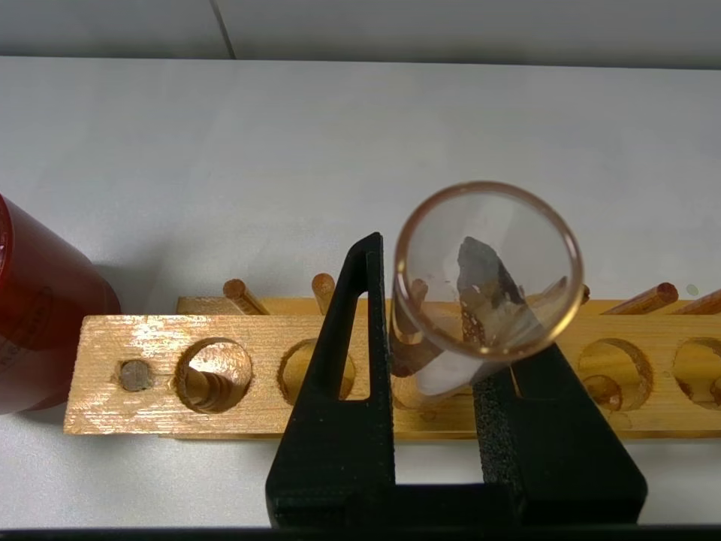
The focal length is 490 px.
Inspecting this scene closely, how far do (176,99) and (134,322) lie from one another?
0.617ft

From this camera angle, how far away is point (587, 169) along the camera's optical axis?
264 mm

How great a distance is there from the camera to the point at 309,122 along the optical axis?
281 mm

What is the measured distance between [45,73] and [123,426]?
0.857ft

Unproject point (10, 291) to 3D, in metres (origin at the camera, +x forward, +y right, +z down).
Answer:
(0.158, -0.111, 0.007)

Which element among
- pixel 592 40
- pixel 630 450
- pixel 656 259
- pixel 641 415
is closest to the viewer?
pixel 641 415

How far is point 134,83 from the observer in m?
0.29

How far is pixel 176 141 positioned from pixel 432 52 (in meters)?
0.16

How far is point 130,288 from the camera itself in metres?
0.25

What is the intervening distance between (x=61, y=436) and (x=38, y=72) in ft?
0.72

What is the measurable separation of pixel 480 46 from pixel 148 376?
0.848 feet

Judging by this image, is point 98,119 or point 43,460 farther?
point 98,119

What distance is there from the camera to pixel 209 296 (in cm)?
24.4

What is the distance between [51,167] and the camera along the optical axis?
0.901ft

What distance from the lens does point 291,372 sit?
149mm

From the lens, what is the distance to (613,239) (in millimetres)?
249

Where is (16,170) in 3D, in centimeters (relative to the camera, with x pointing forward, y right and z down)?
(27.5, -19.0, -5.6)

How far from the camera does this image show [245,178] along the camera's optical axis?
10.55 inches

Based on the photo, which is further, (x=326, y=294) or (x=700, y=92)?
(x=700, y=92)

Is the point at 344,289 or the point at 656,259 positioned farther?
the point at 656,259

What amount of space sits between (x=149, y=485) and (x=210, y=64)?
0.23 meters

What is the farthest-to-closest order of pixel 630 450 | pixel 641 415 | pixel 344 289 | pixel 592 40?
pixel 592 40
pixel 630 450
pixel 641 415
pixel 344 289

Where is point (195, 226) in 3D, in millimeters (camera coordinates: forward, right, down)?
(258, -86, -23)
